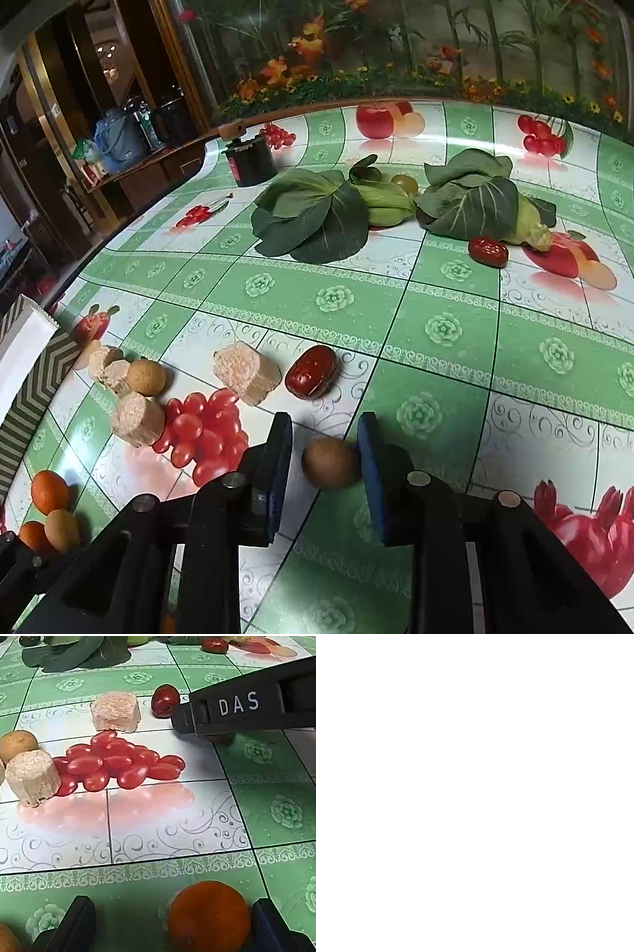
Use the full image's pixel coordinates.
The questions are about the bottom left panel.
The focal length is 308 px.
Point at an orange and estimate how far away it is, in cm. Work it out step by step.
Position in the image: (208, 921)
Edge pixels: (167, 921), (250, 921)
Apparent span = 250 − 167 = 83 px
True span ≈ 3.1 cm
Distance from the camera = focal length × true span ÷ apparent span = 308 × 3.1 ÷ 83 = 11.5 cm
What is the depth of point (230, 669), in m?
0.263
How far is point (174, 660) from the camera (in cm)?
27.0
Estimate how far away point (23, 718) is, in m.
0.205
